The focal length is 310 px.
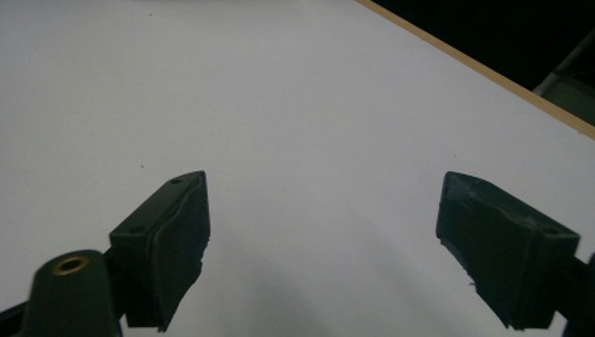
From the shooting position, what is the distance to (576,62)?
123.4cm

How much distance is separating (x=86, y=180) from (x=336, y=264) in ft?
0.429

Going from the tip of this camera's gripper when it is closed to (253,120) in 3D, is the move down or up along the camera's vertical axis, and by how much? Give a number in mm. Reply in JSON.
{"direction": "up", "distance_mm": 40}

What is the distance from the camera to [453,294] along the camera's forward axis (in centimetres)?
15.1

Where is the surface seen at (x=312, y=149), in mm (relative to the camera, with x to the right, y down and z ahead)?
(10, -12, 203)

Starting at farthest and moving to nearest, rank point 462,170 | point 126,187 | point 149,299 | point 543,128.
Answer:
point 543,128
point 462,170
point 126,187
point 149,299

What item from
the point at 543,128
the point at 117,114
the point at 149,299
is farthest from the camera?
the point at 543,128

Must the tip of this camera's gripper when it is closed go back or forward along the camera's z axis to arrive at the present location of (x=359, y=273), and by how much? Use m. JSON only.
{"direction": "forward", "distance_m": 0.036}

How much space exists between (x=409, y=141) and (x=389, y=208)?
2.95 inches

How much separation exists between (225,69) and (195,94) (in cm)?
4.4

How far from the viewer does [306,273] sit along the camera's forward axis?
0.467 feet

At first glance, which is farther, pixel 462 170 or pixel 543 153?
pixel 543 153

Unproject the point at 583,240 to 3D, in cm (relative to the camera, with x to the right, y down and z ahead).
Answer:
(18.6, 4.7, 19.7)

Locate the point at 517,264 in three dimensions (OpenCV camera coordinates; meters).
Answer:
(0.049, 0.021, 0.067)

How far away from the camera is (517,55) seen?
4.415 ft

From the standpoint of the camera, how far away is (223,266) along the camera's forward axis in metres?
0.136

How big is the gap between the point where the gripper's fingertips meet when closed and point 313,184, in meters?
0.069

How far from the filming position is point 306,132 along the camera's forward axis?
21.4 centimetres

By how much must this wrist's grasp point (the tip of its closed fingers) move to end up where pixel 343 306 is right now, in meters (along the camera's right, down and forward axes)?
(0.012, 0.055, 0.023)

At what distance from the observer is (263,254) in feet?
0.472

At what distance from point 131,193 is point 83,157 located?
3.6 centimetres

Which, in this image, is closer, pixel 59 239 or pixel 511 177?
pixel 59 239

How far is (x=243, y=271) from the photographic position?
0.447 feet

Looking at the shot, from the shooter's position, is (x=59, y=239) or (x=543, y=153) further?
(x=543, y=153)

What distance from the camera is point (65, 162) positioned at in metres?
0.156

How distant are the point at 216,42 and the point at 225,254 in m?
0.208

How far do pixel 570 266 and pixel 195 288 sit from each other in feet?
0.400
